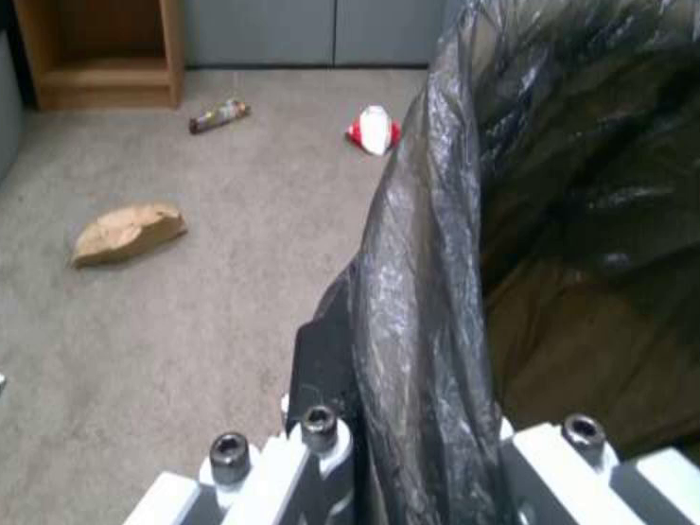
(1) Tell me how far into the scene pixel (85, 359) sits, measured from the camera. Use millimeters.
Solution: From the lens, pixel (85, 359) is about 655 millimeters away.
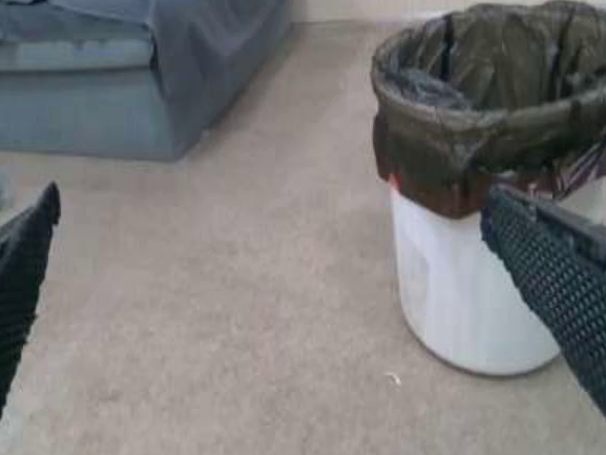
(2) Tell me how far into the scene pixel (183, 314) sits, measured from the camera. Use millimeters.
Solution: From the lens, pixel (183, 314) is about 729 millimeters away.
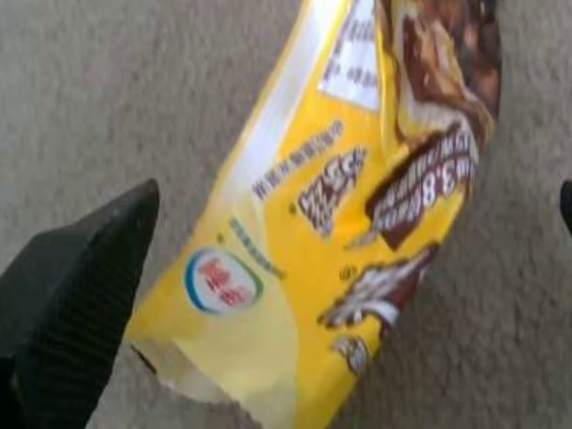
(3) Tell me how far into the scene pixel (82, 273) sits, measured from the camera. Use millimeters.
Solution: From the lens, pixel (82, 273) is about 91 millimeters away.
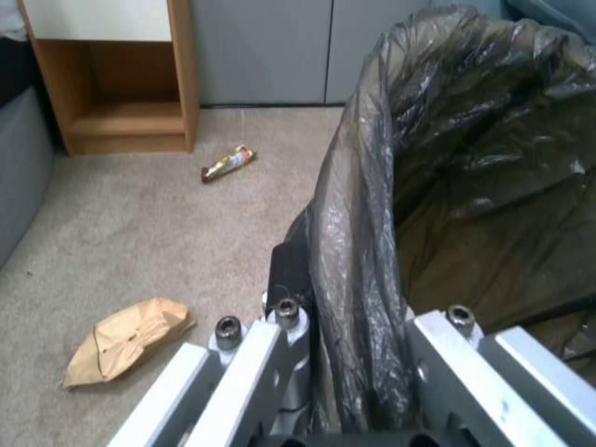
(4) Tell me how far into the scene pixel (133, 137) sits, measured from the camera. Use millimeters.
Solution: From the lens, pixel (133, 137) is about 977 millimeters away.
